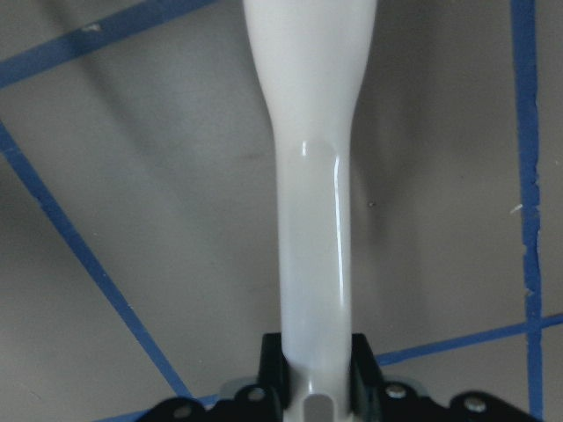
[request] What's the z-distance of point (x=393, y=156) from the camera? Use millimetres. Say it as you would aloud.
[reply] One hundred ninety-nine millimetres.
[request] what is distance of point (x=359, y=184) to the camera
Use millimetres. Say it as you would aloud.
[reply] Two hundred six millimetres.
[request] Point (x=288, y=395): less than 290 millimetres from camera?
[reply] Yes.
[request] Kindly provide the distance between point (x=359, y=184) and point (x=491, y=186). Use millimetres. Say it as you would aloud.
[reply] Sixty-eight millimetres.
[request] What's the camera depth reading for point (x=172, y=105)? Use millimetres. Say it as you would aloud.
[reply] One hundred eighty-five millimetres.
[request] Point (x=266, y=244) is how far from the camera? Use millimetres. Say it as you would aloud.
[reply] Two hundred twenty-four millimetres.
